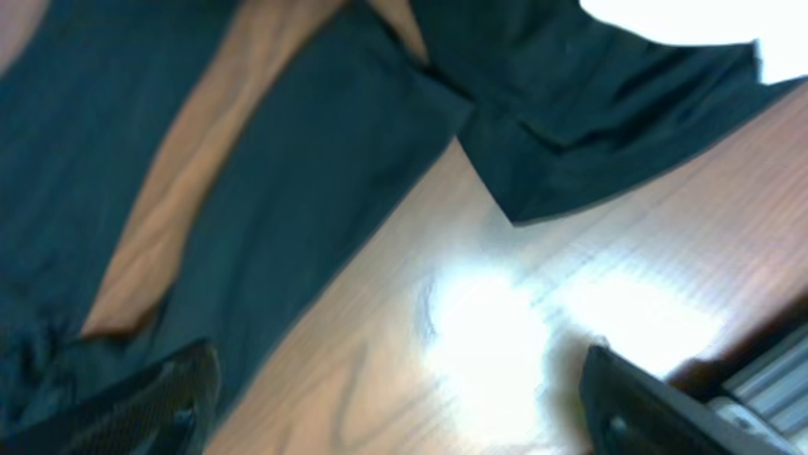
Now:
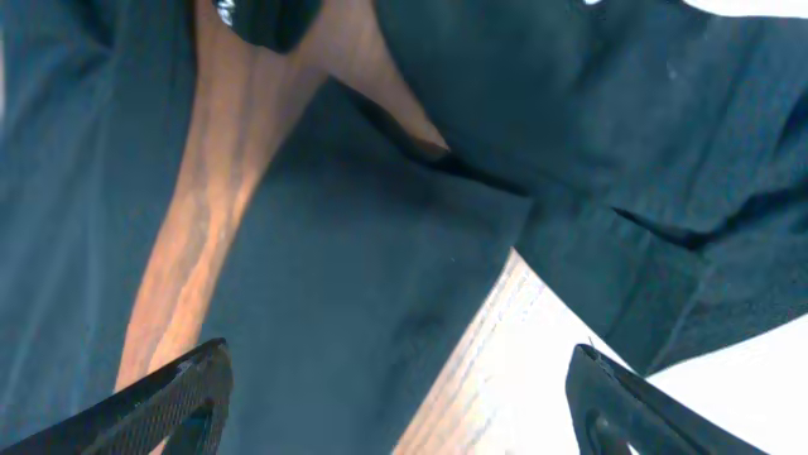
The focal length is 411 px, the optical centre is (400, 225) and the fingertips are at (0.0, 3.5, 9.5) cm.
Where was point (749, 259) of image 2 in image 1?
[582, 166]
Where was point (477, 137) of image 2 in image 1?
[450, 58]
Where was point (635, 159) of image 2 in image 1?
[538, 95]
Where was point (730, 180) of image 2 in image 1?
[584, 118]
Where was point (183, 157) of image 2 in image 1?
[233, 26]
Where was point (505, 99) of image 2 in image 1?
[472, 38]
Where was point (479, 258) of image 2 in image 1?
[433, 138]
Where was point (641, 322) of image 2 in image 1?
[519, 196]
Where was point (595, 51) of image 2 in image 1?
[529, 23]
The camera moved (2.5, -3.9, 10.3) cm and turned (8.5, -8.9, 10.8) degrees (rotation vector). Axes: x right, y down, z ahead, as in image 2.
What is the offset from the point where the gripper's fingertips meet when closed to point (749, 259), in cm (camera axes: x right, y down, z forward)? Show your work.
In image 1: (582, 166)
Lens distortion: small
Corrected for the turn = (582, 166) rotated by (-8.5, 8.9, -10.8) degrees = (650, 183)
Shift in x = 650 − 749 = -99 px
Pixels from centre = 650 − 400 = 250 px
Depth = (focal length × move right − pixels from centre × move ahead) / shift = (411 × 2.5 − 250 × 10.3) / (-99) = (1027.5 − 2575) / (-99) = -1547.5 / (-99) = 15.6 cm
Right of the camera ≈ 13.4 cm
Down from the camera ≈ 1.3 cm
Offset = (right, down, depth) − fingertips = (13.4, 1.3, 15.6) − (0.0, 3.5, 9.5) = (13.4, -2.2, 6.1) cm
Between the fingers? no
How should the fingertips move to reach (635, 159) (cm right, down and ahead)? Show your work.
In image 1: (538, 95)
Lens distortion: small
Corrected for the turn = (538, 95) rotated by (-8.5, 8.9, -10.8) degrees = (583, 124)
Shift in x = 583 − 635 = -52 px
Pixels from centre = 583 − 400 = 183 px
Depth = (focal length × move right − pixels from centre × move ahead) / shift = (411 × 2.5 − 183 × 10.3) / (-52) = (1027.5 − 1884.9) / (-52) = -857.4 / (-52) = 16.5 cm
Right of the camera = (x − centre x) × depth / focal length = (635 − 400) × 16.5 / 411 = 9.4 cm
Down from the camera = (y − centre y) × depth / focal length = (159 − 225) × 16.5 / 411 = -2.6 cm
Offset = (right, down, depth) − fingertips = (9.4, -2.6, 16.5) − (0.0, 3.5, 9.5) = (9.4, -6.1, 7.0) cm
Between the fingers? no
